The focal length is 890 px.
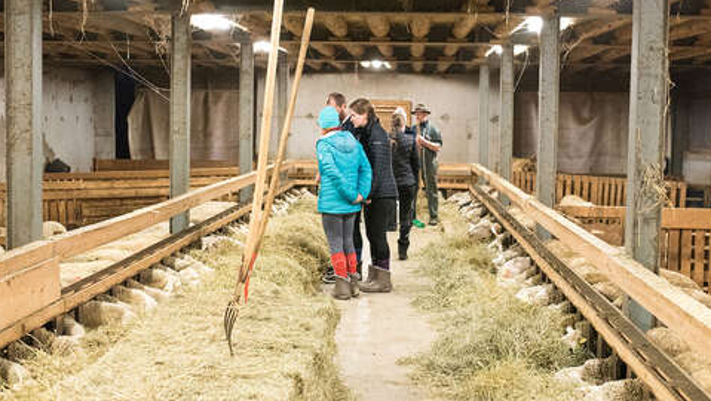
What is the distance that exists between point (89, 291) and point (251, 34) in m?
7.69

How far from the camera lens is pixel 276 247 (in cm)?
898

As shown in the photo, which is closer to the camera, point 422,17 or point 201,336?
point 201,336

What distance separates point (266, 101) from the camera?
4.92 metres

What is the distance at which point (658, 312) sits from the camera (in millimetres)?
4345

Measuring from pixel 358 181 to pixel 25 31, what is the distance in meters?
3.56

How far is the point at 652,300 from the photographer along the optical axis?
14.6 feet

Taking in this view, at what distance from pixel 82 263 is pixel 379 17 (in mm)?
4614

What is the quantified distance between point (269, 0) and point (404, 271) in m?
3.34

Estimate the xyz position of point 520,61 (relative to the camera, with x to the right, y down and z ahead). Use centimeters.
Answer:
(350, -295, 1915)

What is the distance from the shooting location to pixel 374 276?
29.5 ft

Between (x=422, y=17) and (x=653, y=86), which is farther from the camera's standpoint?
(x=422, y=17)

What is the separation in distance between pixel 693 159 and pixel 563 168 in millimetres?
3081

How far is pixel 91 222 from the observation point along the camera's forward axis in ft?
48.0

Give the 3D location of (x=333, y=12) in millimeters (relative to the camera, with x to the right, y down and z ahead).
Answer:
(-242, -2031, 9680)

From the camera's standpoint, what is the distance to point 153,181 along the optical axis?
15.7m

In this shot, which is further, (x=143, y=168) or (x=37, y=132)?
(x=143, y=168)

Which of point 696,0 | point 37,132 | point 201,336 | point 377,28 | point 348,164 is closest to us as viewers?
point 201,336

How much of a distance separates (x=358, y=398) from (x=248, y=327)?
1028 mm

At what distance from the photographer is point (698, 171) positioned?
802 inches

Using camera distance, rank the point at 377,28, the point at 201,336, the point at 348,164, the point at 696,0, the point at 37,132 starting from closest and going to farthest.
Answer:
the point at 201,336, the point at 37,132, the point at 348,164, the point at 696,0, the point at 377,28

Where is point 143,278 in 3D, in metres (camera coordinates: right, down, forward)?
(-1.85, 0.68, 7.72)

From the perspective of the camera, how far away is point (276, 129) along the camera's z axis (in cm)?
2127
